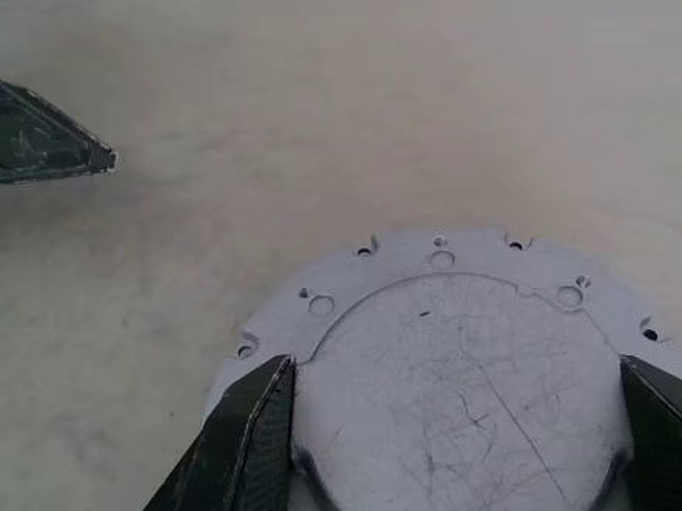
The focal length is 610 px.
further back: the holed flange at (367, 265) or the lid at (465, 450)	holed flange
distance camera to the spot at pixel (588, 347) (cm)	10
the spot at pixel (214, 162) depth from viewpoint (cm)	18
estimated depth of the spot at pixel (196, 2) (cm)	24
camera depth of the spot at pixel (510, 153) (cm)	17
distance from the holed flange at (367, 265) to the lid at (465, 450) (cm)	4
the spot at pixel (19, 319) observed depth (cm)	15
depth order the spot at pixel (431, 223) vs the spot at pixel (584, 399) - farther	spot at pixel (431, 223)
